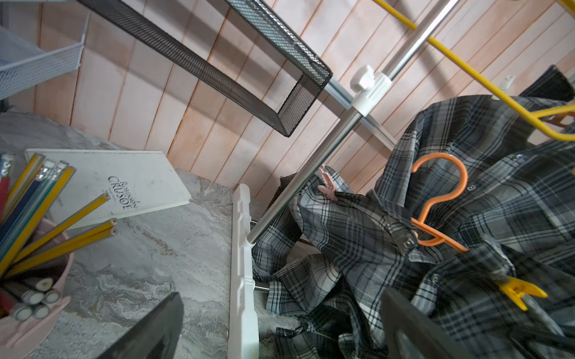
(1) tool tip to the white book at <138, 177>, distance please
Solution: ~43.0 centimetres.
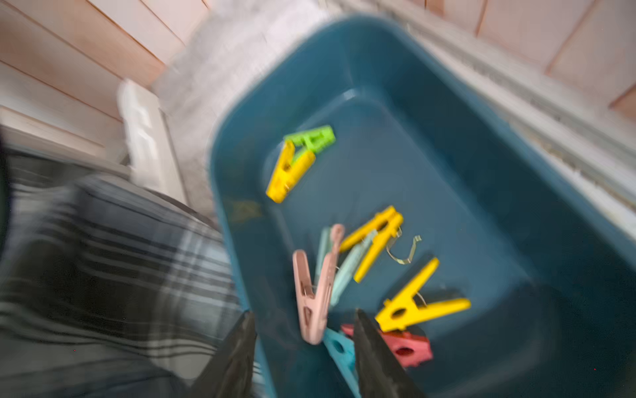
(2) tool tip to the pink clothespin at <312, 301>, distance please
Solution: ~8.1 centimetres.
